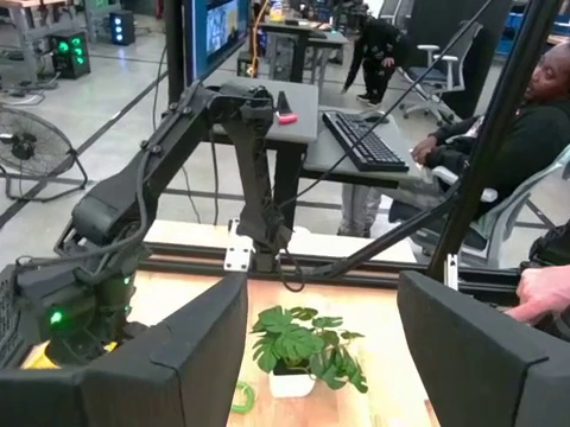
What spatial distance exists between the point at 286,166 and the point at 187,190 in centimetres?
167.0

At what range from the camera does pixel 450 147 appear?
1.63 metres

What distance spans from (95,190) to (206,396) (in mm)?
412

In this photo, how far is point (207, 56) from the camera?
1135 millimetres

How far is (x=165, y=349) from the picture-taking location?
0.06m

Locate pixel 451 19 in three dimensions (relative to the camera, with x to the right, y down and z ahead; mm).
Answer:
(1916, -2228, 4402)

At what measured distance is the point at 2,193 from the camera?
2.51 m

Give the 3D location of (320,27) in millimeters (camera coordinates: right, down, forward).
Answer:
(334, -1766, 3655)

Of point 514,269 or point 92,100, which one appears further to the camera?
point 92,100

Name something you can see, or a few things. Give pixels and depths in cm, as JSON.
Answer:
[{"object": "seated person", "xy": [542, 107], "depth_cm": 137.6}]

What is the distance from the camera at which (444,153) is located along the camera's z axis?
5.313 ft

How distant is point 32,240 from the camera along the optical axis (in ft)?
7.05

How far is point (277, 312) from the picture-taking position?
56.6 centimetres

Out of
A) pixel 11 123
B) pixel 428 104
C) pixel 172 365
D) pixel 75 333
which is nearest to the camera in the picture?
pixel 172 365

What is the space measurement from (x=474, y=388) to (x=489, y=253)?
1714 millimetres

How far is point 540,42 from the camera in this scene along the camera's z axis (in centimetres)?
55.8

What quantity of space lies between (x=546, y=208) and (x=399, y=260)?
3.21m

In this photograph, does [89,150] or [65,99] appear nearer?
[89,150]
